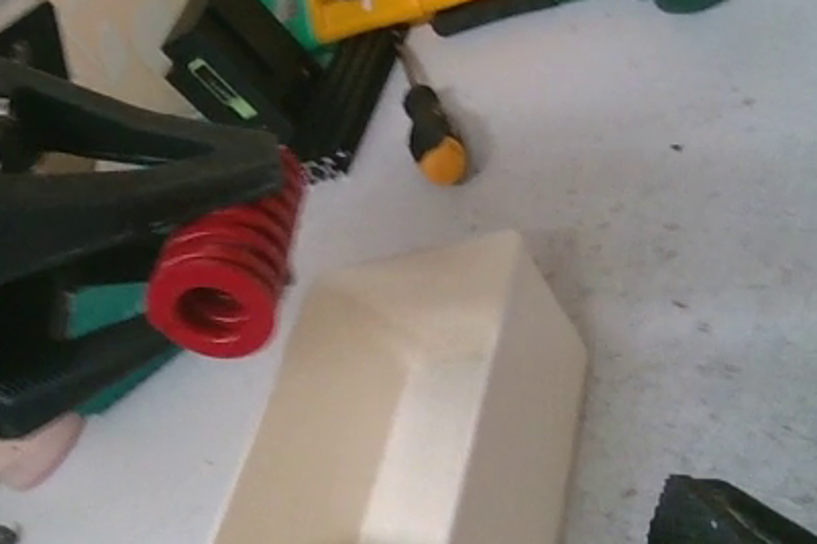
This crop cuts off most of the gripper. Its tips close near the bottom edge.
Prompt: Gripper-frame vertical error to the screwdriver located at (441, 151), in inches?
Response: It's 2.9in down in the gripper's frame.

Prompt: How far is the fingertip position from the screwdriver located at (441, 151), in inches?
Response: Estimated at 14.2in.

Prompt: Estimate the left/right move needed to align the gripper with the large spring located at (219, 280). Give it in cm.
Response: Probably 1.8cm left.

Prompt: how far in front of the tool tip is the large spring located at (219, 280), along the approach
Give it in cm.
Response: 8.0cm along the approach axis.

